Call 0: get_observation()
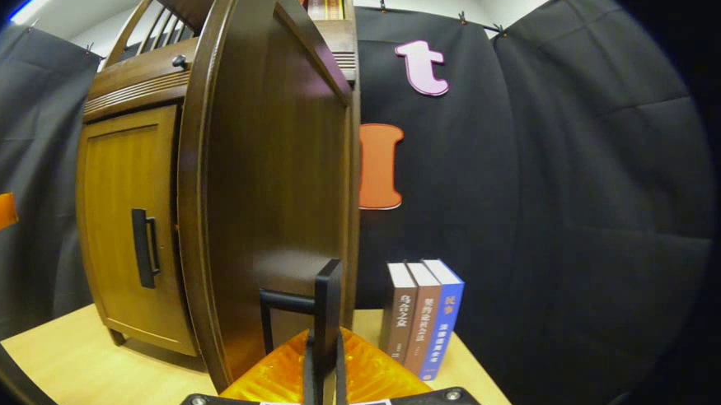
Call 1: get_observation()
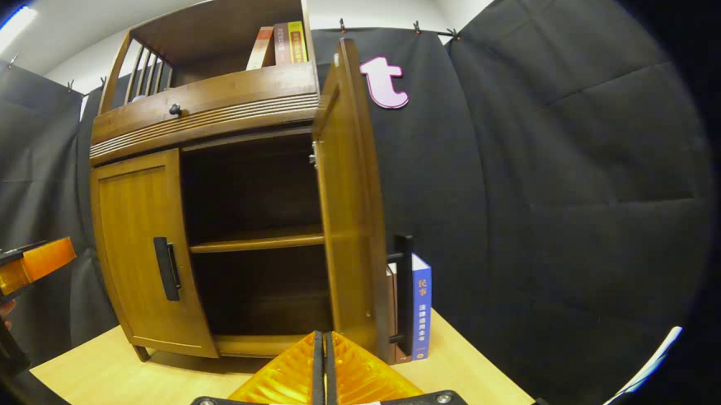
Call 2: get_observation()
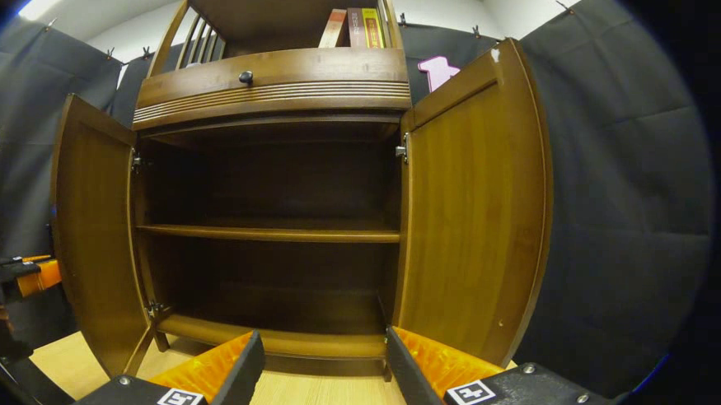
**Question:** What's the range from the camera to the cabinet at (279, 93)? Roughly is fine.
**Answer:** Depth: 17 in.

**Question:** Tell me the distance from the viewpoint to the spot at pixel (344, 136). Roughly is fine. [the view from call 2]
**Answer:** Looks like 22 in.

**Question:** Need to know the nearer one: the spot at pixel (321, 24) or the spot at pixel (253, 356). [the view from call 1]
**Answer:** The spot at pixel (253, 356) is the nearer one.

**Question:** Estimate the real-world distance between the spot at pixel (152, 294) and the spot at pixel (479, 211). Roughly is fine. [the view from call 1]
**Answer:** approx 46 in

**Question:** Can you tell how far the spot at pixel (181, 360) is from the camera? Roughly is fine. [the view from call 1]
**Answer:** Estimated at 19 in.

